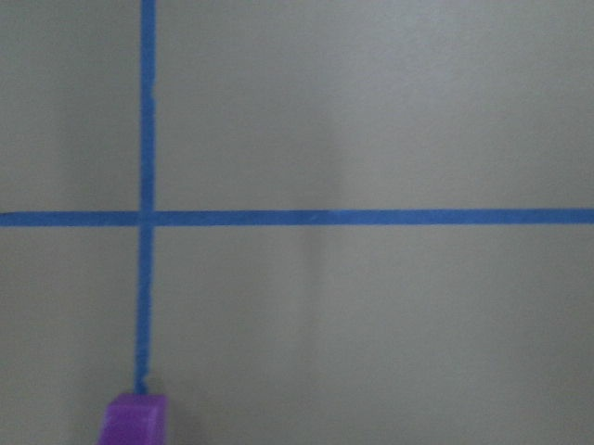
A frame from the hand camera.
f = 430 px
Along the camera's viewing axis, the spot at pixel (158,115) is 28 cm out.
Along the camera's viewing axis, the spot at pixel (315,286) is 27 cm out.
Along the camera's viewing axis, the spot at pixel (481,66) is 27 cm out.
